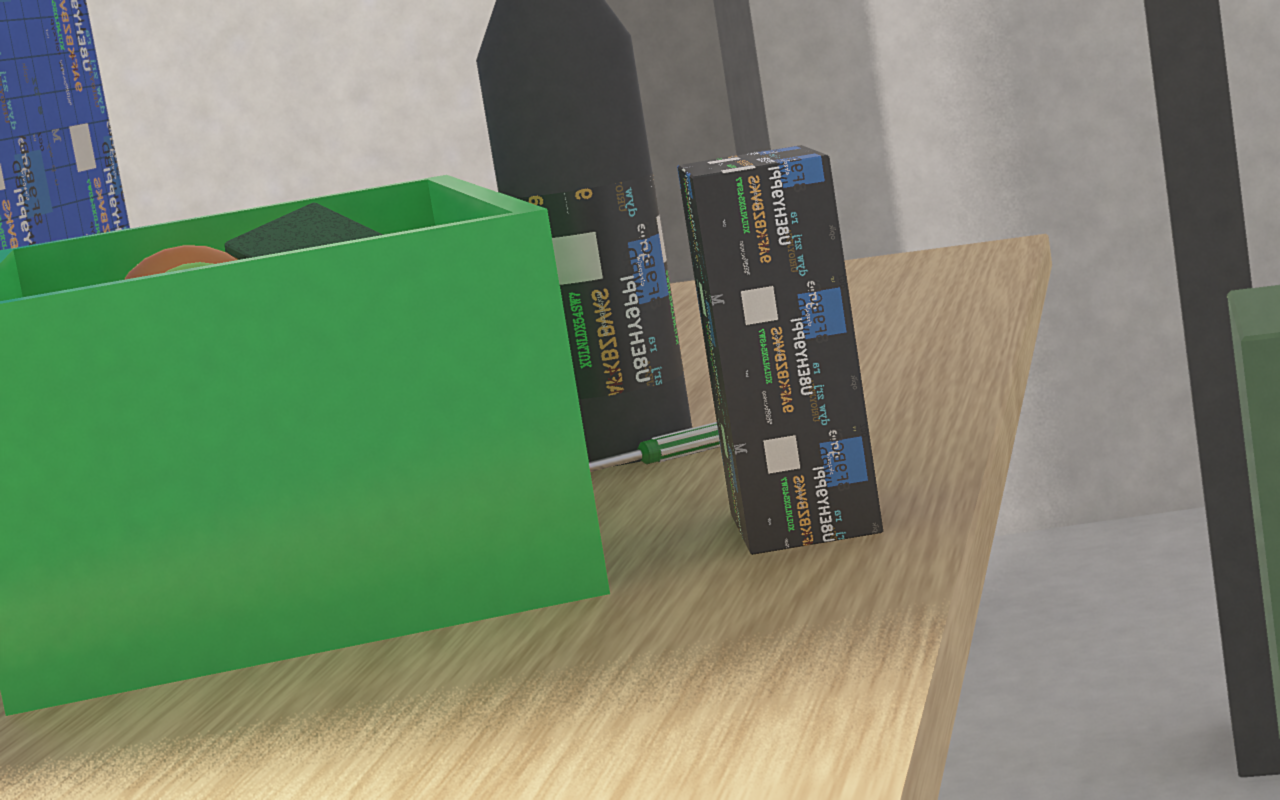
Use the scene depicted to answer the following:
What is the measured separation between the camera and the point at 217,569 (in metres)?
1.001

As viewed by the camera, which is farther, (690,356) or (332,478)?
(690,356)

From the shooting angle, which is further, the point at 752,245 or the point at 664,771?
the point at 752,245

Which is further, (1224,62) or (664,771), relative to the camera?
(1224,62)

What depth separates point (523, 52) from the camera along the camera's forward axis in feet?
4.231

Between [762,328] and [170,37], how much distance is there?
147.95 inches

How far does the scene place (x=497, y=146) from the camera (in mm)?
1318

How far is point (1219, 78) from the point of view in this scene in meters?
3.004

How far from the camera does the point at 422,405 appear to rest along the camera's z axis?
1.009m

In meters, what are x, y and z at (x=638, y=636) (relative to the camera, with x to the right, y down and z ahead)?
(-0.001, 0.095, 0.958)

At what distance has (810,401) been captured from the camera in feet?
3.463

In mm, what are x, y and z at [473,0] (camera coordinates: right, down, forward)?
(-320, -769, 4572)

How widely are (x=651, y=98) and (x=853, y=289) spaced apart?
6.620ft

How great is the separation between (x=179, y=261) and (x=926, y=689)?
48.5cm

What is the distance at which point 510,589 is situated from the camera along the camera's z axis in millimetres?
1026

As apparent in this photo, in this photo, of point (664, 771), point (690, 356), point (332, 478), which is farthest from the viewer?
point (690, 356)

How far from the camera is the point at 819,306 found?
1049 mm

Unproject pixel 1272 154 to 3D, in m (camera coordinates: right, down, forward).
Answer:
(1.208, -0.469, 4.536)

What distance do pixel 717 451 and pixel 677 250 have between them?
8.560 ft

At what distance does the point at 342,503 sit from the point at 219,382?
73mm

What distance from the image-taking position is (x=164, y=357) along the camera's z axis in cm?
98.5

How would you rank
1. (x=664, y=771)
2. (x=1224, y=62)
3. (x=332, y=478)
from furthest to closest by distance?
(x=1224, y=62)
(x=332, y=478)
(x=664, y=771)

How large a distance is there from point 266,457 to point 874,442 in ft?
1.296
